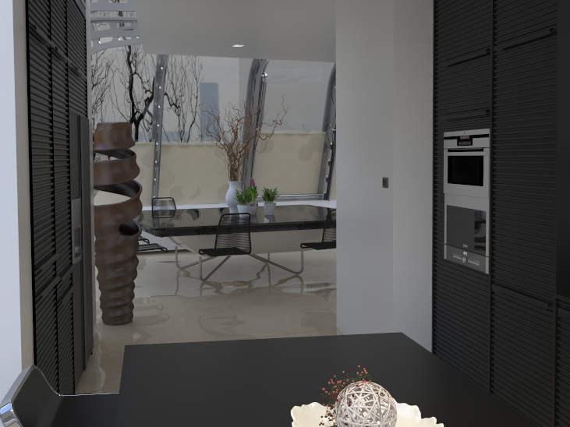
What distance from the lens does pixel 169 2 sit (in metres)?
6.12

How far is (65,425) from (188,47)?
23.7ft

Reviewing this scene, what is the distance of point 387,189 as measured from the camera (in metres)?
4.72

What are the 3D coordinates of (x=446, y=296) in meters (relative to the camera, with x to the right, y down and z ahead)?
(1.03, 0.53, 4.50)

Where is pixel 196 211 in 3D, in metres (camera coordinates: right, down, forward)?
(-1.21, -0.03, 9.46)

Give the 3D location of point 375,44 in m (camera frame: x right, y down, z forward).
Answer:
(0.64, -1.19, 4.89)

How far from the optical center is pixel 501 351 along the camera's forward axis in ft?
12.6

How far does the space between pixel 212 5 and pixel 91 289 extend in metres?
2.83

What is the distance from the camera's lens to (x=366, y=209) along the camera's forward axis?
5.19 meters

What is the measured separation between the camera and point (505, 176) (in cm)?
374

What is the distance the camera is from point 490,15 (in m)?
3.84

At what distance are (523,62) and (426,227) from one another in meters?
1.45

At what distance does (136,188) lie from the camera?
20.8 ft

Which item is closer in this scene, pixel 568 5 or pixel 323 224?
pixel 568 5

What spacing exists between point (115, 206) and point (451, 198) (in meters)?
3.00

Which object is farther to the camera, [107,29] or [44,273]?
[107,29]

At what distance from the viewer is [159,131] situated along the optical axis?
34.6 feet

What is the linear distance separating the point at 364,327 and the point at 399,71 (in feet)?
6.46

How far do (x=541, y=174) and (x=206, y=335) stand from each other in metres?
3.34

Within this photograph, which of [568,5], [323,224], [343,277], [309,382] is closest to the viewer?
[309,382]

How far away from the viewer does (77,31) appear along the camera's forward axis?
4.67 metres

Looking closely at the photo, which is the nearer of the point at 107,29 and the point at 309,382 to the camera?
the point at 309,382

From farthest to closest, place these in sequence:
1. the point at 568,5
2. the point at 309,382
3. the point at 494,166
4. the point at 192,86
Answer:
the point at 192,86
the point at 494,166
the point at 568,5
the point at 309,382
